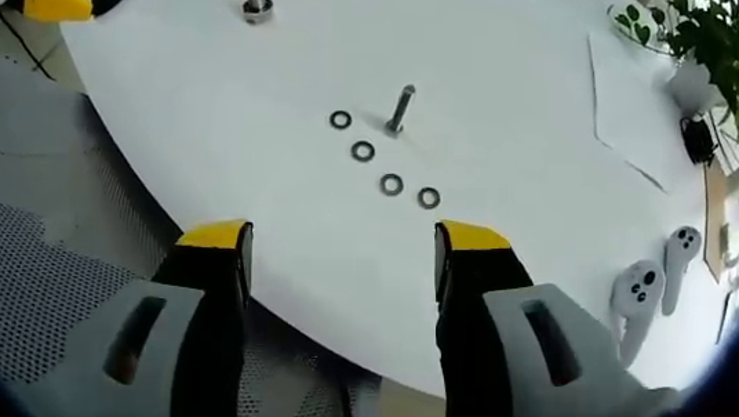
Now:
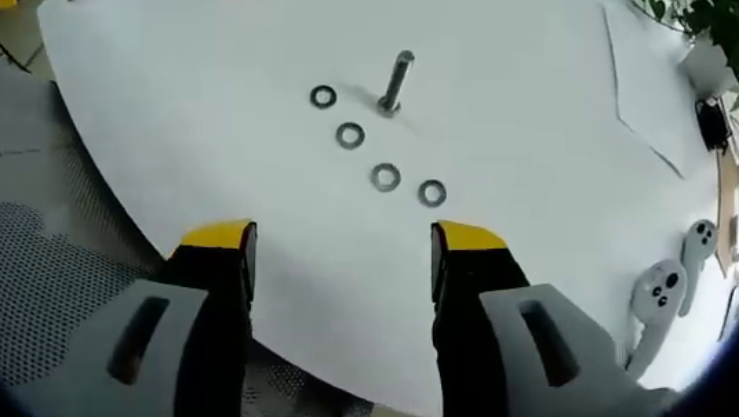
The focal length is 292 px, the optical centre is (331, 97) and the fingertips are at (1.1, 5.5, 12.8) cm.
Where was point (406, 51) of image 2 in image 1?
[409, 85]
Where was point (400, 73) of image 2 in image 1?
[404, 102]
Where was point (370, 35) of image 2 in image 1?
[378, 68]
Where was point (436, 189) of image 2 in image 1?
[431, 195]
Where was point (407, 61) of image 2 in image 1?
[410, 93]
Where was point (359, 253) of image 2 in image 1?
[369, 246]
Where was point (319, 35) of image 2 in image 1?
[335, 67]
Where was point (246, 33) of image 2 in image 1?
[271, 63]
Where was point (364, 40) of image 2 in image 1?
[374, 72]
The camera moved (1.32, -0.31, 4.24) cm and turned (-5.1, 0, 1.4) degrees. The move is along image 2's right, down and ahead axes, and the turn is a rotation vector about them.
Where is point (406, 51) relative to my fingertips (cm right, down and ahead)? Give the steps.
Same point in image 1: (409, 85)
Lens distortion: small
Corrected for the turn = (409, 85) rotated by (5.1, 0, -1.4) degrees = (409, 57)
Shift in y = 57 - 51 = 6 px, too small to triangulate
Depth ~ 15.7 cm
Right of the camera = (x - centre x) * depth / focal length = (406 - 331) * 15.7 / 292 = 4.0 cm
Down from the camera = (y - centre y) * depth / focal length = (51 - 97) * 15.7 / 292 = -2.5 cm
From the fingertips = (right, down, depth) - fingertips = (4.0, -2.5, 15.7) - (1.1, 5.5, 12.8) = (2.9, -8.0, 2.9) cm
Between the fingers? no
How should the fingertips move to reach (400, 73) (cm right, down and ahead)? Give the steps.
Same point in image 1: (404, 102)
Lens distortion: small
Corrected for the turn = (404, 102) rotated by (5.1, 0, -1.4) degrees = (404, 74)
Shift in x = 404 - 400 = 4 px, too small to triangulate
Depth ~ 16.5 cm
Right of the camera = (x - centre x) * depth / focal length = (400 - 331) * 16.5 / 292 = 3.9 cm
Down from the camera = (y - centre y) * depth / focal length = (73 - 97) * 16.5 / 292 = -1.4 cm
From the fingertips = (right, down, depth) - fingertips = (3.9, -1.4, 16.5) - (1.1, 5.5, 12.8) = (2.8, -6.9, 3.7) cm
Between the fingers? no
